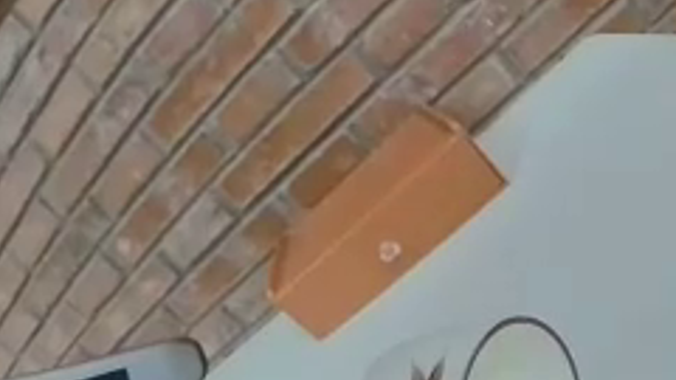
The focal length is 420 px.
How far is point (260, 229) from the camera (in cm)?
54.5
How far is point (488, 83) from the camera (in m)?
0.468
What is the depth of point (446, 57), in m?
0.460
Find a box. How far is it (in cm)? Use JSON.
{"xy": [429, 178], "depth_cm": 36.4}
